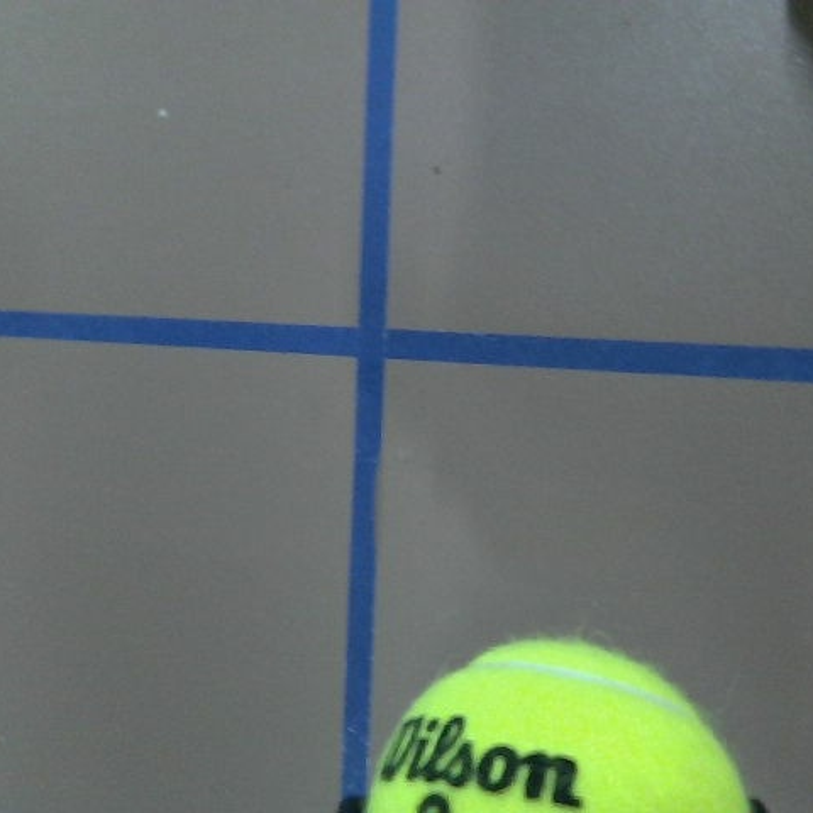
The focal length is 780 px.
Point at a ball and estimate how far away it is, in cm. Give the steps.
Location: (547, 724)
Edge pixels: (398, 725), (708, 725)
Size in pixels = 708 - 398 = 310 px
Physical size ≈ 5.1 cm
Distance from the camera = focal length × physical size / size in pixels = 780 × 5.1 / 310 = 12.8 cm
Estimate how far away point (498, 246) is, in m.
0.262
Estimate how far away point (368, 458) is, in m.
0.276
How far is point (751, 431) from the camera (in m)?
0.247
